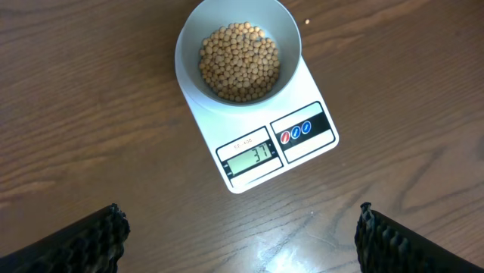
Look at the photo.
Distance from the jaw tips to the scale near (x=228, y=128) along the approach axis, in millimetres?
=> Still 198 mm.
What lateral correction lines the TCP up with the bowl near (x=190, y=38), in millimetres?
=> It's 55 mm left.
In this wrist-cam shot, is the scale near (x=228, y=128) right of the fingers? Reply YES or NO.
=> NO.
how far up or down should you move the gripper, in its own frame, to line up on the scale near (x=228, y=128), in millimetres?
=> The gripper should go 49 mm down.
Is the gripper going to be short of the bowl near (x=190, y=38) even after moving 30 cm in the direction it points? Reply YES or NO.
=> NO.
